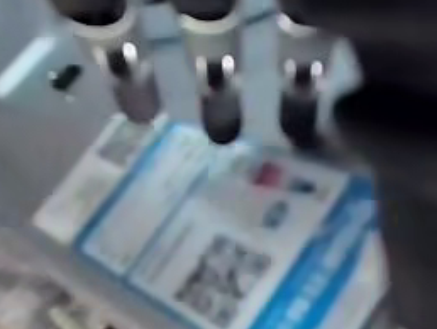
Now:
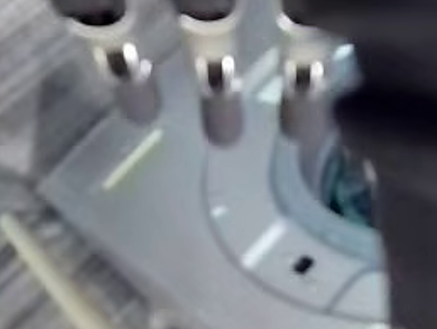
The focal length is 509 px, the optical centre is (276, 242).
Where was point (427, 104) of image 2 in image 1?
on the gripper
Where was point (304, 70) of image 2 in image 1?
on the gripper
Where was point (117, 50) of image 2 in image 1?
on the gripper
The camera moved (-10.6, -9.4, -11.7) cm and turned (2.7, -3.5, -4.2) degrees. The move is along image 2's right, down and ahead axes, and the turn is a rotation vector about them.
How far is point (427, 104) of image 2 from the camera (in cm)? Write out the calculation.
Match in image 1: it moves with the camera, so can't triangulate
Estimated depth ≈ 4.6 cm
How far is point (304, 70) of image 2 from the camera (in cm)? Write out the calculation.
Match in image 1: it moves with the camera, so can't triangulate
Estimated depth ≈ 15.1 cm
